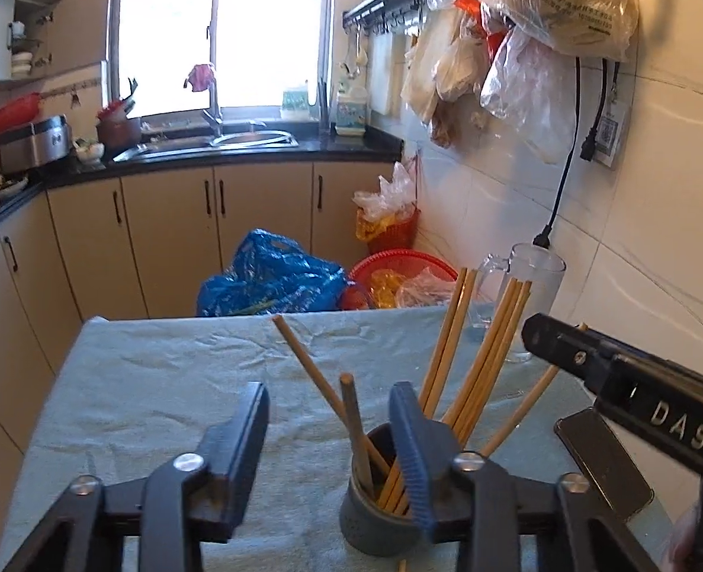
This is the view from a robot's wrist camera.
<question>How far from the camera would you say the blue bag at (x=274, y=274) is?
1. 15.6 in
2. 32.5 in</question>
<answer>2</answer>
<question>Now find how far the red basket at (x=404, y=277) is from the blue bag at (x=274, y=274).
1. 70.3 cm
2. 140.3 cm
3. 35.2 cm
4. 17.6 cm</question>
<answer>3</answer>
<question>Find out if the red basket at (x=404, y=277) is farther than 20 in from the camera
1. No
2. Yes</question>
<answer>2</answer>
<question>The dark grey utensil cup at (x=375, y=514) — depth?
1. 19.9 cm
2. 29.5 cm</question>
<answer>1</answer>
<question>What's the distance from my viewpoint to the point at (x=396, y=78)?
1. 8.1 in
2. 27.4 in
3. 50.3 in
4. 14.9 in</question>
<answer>3</answer>
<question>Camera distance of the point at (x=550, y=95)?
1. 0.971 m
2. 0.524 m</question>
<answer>2</answer>
